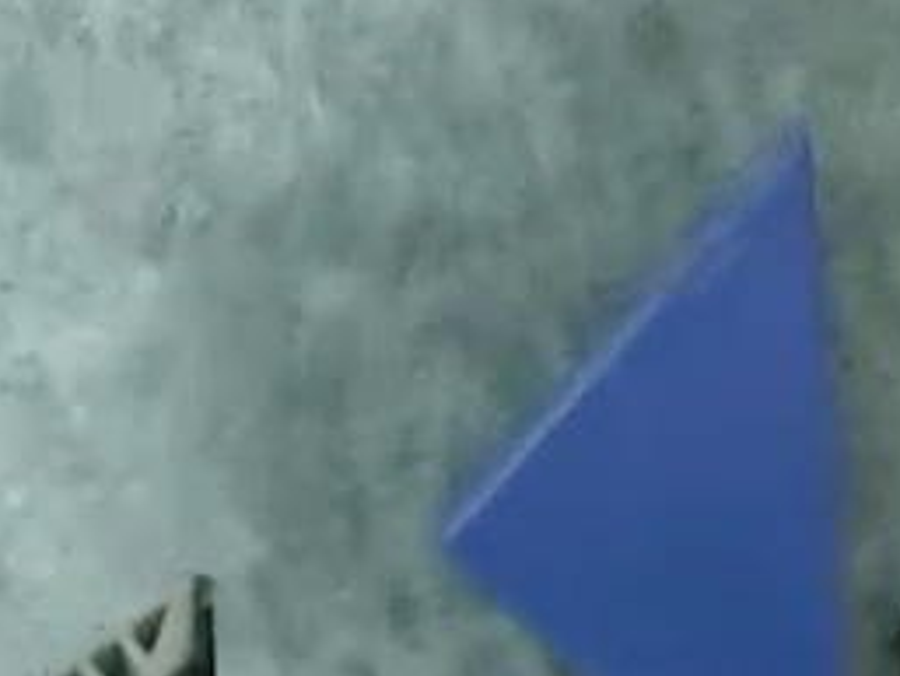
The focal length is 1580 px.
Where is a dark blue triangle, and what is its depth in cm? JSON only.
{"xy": [660, 527], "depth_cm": 13.3}
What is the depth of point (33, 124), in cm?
14.0
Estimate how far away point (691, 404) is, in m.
0.13
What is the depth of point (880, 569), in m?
0.14
